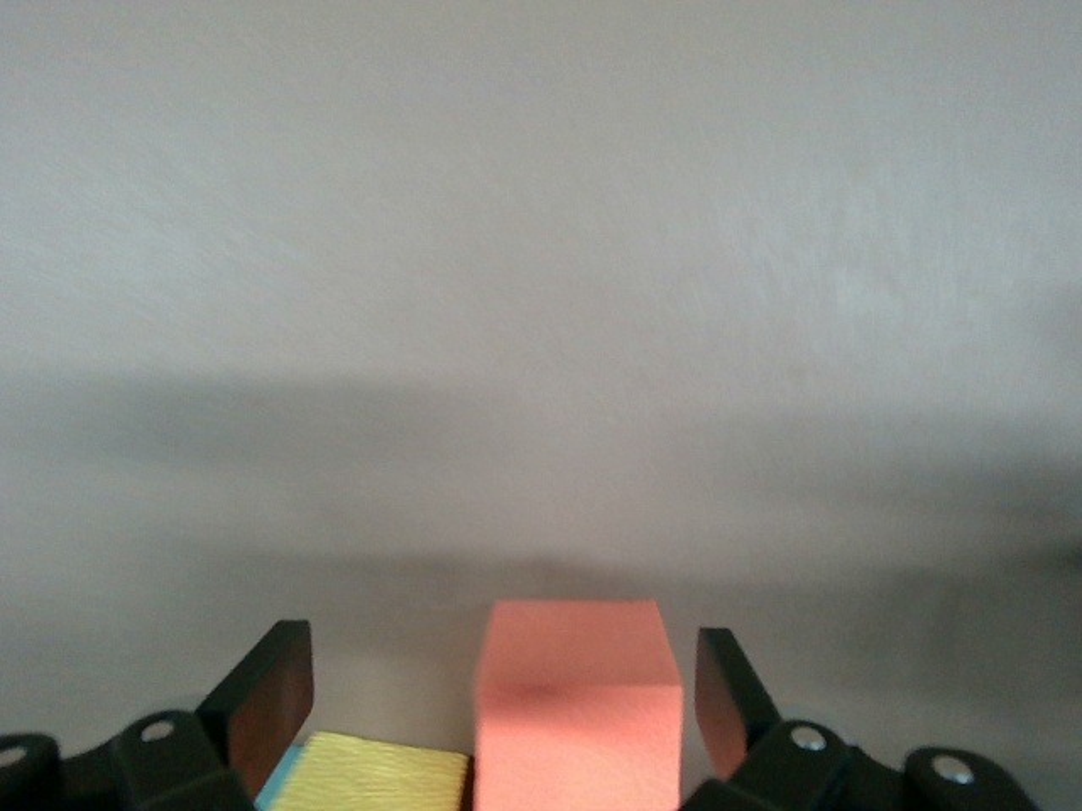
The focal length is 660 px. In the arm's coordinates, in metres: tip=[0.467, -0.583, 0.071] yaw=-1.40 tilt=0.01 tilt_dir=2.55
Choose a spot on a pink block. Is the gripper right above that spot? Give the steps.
Pink block: pixel (577, 691)
Where the gripper would land: (520, 559)
Error right in the image ≈ 0.018 m
Error up in the image ≈ -0.015 m
Image right, in the arm's axes = (cos(yaw), sin(yaw)) = (cos(-1.40), sin(-1.40)) = (0.170, -0.985)
Image up, in the arm's axes = (-sin(yaw), cos(yaw)) = (0.985, 0.170)
Move = error right × image right + error up × image up = 0.018 × (0.170, -0.985) + (-0.015) × (0.985, 0.170) = (-0.012, -0.020) m
Target = tip + move = (0.467, -0.583) + (-0.012, -0.020) = (0.455, -0.603) m
Distance to move = √((-0.012)² + (-0.020)²) = 0.023 m
Lined up (within 0.02 m)? 0.023 ≥ 0.02, so no
